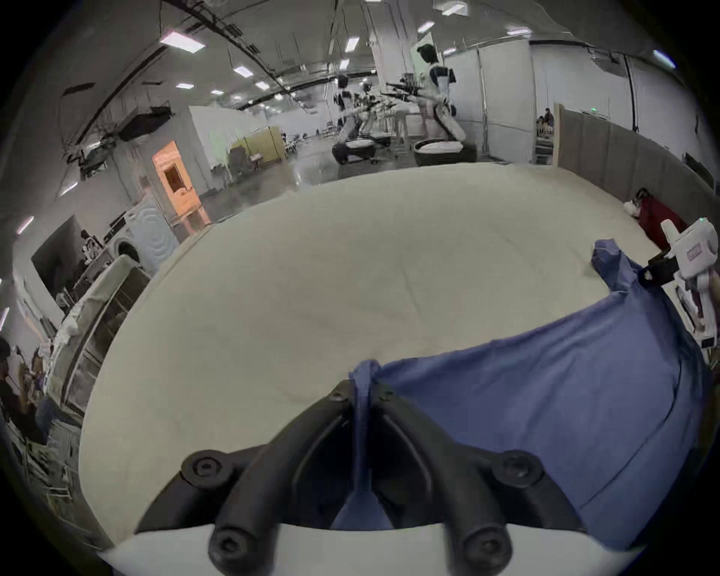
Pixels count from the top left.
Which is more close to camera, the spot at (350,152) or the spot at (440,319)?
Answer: spot at (440,319)
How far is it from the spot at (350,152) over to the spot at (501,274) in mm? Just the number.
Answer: 3475
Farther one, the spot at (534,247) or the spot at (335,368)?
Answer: spot at (534,247)
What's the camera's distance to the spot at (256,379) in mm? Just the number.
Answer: 221
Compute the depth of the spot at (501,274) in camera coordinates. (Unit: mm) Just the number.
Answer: 266
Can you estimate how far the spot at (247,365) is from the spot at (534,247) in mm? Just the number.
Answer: 492
